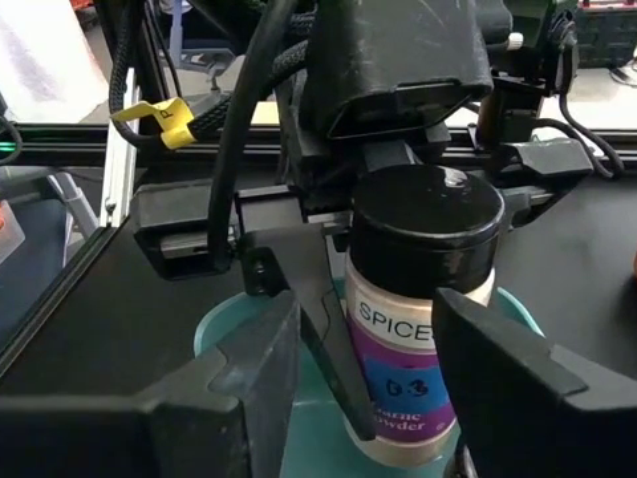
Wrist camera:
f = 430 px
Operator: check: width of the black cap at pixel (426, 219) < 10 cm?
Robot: Yes
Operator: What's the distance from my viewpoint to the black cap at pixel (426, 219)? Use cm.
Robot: Approximately 12.2 cm.
